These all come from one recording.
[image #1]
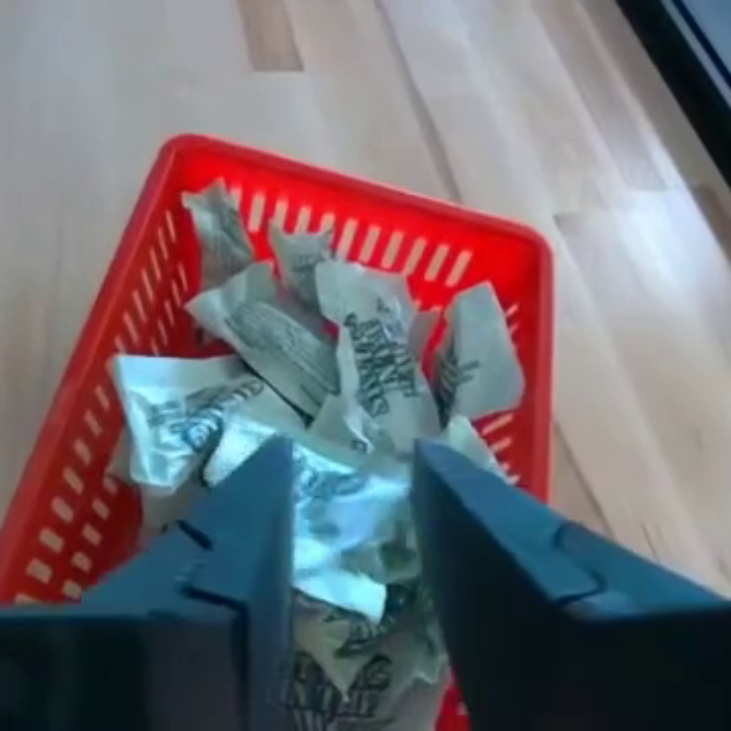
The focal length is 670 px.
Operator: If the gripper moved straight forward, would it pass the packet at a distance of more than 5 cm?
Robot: no
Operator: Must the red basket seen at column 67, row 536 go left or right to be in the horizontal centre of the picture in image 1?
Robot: right
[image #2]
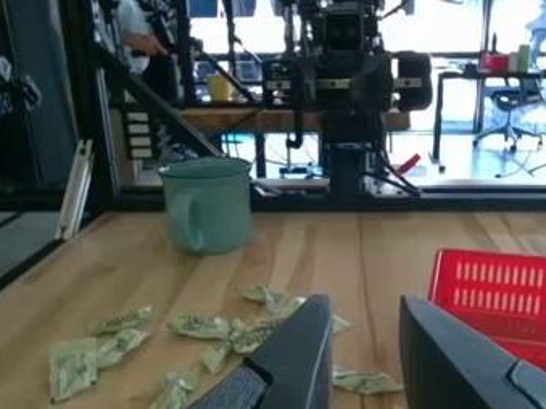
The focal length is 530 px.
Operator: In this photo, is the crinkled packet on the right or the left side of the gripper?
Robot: left
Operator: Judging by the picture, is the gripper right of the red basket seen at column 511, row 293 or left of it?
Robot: left
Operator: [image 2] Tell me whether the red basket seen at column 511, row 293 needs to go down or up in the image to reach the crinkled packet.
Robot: down
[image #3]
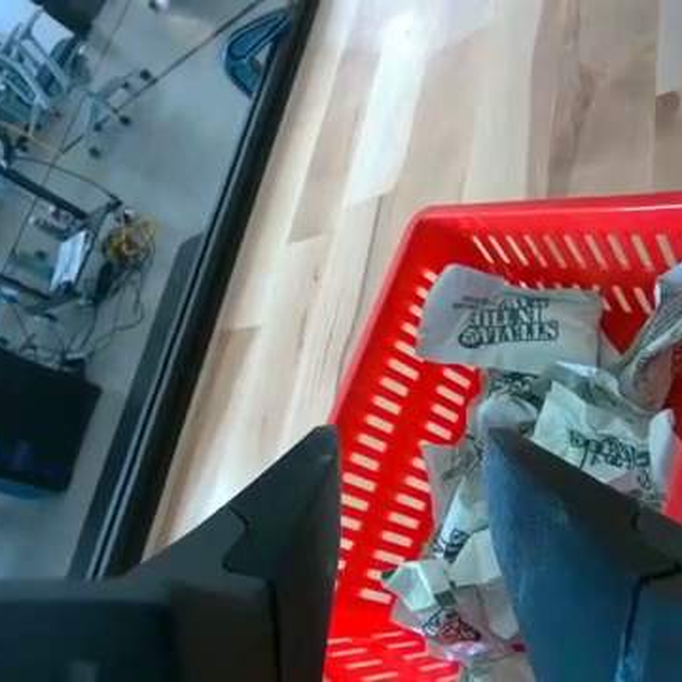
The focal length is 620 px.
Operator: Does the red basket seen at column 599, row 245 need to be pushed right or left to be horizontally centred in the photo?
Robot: left
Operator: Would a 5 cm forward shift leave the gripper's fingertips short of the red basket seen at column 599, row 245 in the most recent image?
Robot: yes
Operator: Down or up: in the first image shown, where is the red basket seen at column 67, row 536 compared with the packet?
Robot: down
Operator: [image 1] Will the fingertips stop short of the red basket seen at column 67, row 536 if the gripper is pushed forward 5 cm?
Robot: no
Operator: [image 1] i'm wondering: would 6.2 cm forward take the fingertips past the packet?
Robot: no
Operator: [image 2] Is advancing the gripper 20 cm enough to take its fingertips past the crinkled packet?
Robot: no
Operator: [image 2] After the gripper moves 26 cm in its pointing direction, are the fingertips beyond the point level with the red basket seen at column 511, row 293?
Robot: no
